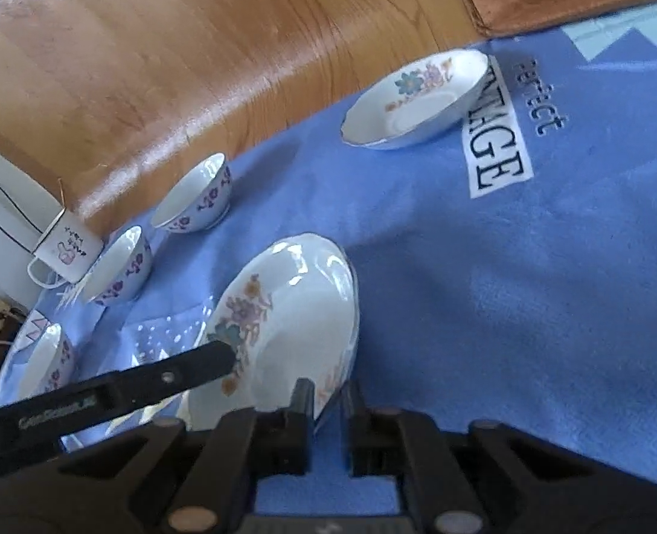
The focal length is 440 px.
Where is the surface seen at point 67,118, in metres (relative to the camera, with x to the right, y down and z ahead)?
(-0.385, -0.224, 0.561)

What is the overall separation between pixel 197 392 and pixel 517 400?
0.139m

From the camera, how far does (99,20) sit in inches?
17.15

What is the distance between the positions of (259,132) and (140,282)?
214 mm

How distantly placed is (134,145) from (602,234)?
0.603 m

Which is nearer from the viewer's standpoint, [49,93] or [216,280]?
[216,280]

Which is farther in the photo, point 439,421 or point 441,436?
point 439,421

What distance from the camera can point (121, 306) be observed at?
0.411m

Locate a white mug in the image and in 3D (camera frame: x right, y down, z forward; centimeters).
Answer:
(66,253), at (-38.1, -2.2, 57.5)

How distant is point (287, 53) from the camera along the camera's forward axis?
456 mm

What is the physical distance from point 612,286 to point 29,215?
929 mm

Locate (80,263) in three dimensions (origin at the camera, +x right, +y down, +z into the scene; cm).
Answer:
(-36.4, -0.7, 58.9)

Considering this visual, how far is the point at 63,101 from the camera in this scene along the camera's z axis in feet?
1.763

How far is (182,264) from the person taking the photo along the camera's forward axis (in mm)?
380

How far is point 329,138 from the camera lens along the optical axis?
0.373 meters

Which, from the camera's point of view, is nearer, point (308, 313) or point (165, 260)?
point (308, 313)

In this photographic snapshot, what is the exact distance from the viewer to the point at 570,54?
0.823 feet

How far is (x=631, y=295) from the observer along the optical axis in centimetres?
13.6
